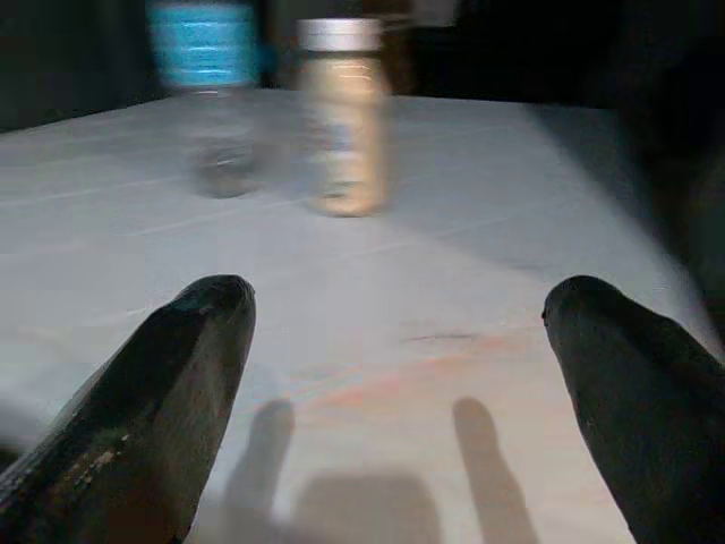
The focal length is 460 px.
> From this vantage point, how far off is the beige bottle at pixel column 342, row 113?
28.0 cm
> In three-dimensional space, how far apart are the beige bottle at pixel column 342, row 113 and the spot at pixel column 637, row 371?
24.1 cm
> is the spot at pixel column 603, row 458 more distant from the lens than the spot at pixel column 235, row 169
No
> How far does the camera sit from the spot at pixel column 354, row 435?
16.6 cm
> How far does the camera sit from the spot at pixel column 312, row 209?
32.9 cm
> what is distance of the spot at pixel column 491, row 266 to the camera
25.5 cm
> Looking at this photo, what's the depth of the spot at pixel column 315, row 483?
15.1 cm
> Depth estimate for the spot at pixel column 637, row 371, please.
7.1 cm
